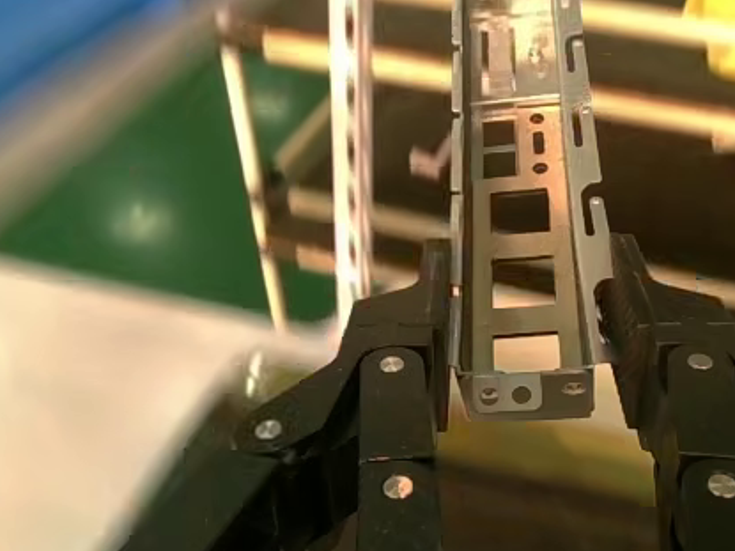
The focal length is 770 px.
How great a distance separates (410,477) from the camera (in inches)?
3.81

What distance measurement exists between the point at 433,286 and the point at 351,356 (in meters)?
0.028

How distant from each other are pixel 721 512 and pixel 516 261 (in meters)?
0.088

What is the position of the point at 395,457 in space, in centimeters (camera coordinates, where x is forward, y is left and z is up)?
(10.1, -0.4, -2.4)

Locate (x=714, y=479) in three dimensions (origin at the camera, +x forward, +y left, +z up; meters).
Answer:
(0.089, -0.042, -0.025)

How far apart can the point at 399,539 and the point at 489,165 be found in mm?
112

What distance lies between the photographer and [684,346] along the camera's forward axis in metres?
0.117

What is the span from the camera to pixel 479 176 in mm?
180

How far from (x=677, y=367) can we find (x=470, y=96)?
0.104m

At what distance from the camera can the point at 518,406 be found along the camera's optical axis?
0.492 feet

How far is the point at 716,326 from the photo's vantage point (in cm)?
12.3

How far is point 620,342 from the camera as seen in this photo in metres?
0.138

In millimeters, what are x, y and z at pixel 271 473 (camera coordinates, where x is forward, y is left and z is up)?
(103, 12, -26)

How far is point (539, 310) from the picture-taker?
6.19 inches

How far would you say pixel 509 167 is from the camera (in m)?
0.180

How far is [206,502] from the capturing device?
9.8cm
